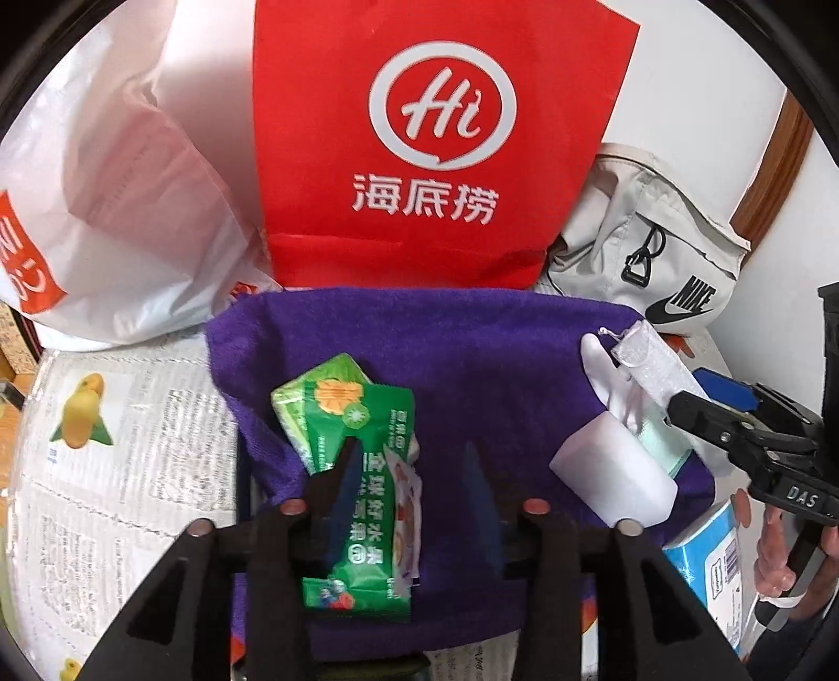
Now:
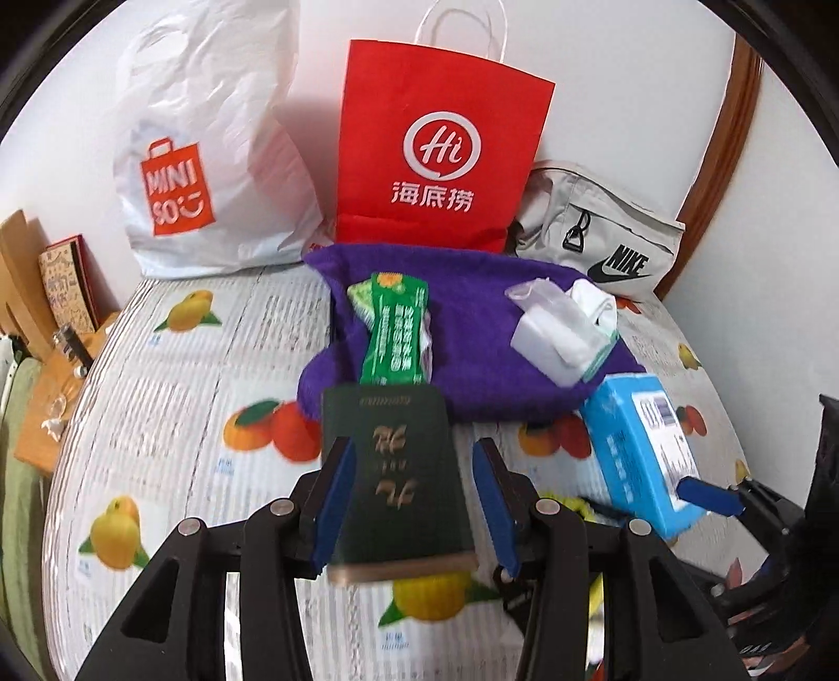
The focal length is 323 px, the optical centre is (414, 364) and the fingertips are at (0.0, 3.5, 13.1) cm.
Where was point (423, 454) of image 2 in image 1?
out of view
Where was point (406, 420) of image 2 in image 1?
out of view
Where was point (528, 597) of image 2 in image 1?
out of view
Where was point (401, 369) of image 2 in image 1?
[368, 563]
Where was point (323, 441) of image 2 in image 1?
out of view
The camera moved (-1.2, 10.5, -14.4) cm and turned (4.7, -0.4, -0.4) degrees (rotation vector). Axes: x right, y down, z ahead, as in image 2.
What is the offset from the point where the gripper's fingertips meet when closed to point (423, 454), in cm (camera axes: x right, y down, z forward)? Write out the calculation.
Same point in image 1: out of view, so can't triangulate
Depth ≈ 17.7 cm
Right of the camera ≈ 0.5 cm
Down from the camera ≈ 5.1 cm
Offset = (right, down, depth) - fingertips = (0.5, 5.1, 17.7) - (0.0, 3.5, 13.1) = (0.5, 1.6, 4.6) cm
Between the fingers? no
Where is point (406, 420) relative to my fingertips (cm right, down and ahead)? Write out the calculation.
Same point in image 1: out of view, so can't triangulate
Depth ≈ 18.9 cm
Right of the camera = (x - centre x) × depth / focal length = (406 - 414) × 18.9 / 323 = -0.5 cm
Down from the camera = (y - centre y) × depth / focal length = (420 - 364) × 18.9 / 323 = 3.3 cm
Offset = (right, down, depth) - fingertips = (-0.5, 3.3, 18.9) - (0.0, 3.5, 13.1) = (-0.5, -0.2, 5.8) cm
Between the fingers? no
